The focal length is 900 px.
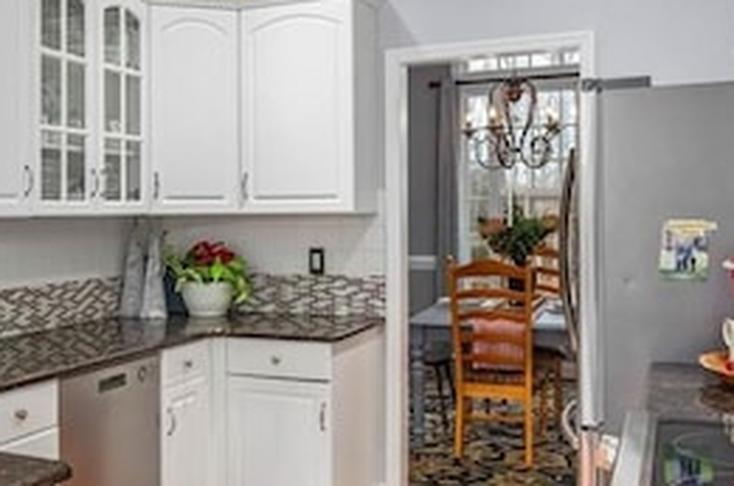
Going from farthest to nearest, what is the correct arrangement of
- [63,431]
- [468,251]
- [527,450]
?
[468,251], [527,450], [63,431]

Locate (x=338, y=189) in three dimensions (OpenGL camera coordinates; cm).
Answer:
(-12, 21, -357)

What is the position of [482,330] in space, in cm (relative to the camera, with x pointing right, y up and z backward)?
(57, -44, -468)

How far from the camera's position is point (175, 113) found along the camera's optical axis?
143 inches

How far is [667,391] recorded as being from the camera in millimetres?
2360

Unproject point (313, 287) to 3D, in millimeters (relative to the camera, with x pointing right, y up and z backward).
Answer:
(-247, -196, -3968)

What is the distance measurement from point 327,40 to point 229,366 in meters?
1.34

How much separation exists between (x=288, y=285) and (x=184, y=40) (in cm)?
116

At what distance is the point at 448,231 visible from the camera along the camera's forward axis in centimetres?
759

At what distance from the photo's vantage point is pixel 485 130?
7.01 meters

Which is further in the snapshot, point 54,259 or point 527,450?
point 527,450

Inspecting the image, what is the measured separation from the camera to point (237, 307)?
4037 millimetres

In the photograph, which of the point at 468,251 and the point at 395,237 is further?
the point at 468,251

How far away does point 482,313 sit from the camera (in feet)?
15.3

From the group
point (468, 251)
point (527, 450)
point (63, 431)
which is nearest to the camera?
point (63, 431)

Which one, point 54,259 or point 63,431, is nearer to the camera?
point 63,431

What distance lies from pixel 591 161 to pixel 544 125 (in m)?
4.20

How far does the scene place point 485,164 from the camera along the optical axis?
708 cm

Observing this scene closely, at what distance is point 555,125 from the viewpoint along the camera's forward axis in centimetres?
632

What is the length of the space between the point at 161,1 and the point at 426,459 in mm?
2664

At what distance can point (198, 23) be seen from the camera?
3.62 metres

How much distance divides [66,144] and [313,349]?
3.86 feet

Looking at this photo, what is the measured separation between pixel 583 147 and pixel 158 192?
66.6 inches
